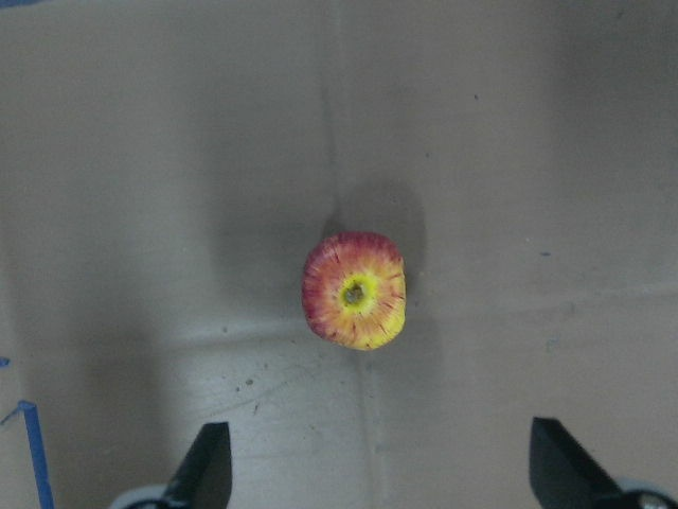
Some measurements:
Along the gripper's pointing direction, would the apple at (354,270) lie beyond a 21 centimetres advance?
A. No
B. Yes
A
